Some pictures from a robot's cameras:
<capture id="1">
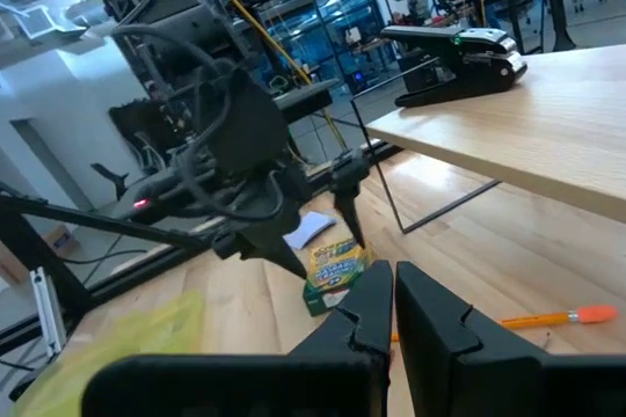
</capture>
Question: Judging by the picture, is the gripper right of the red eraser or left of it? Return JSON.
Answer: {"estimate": "left"}

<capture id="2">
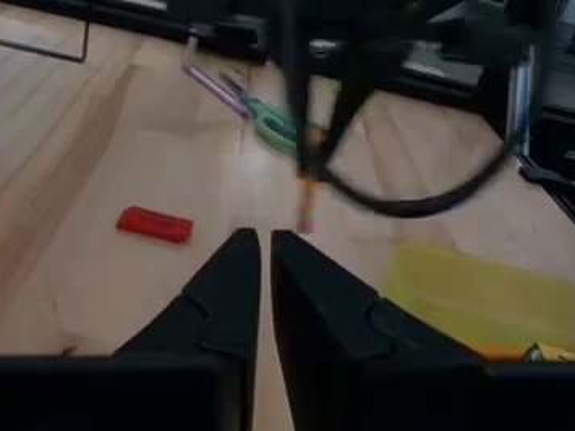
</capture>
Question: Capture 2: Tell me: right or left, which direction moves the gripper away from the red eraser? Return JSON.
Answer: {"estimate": "right"}

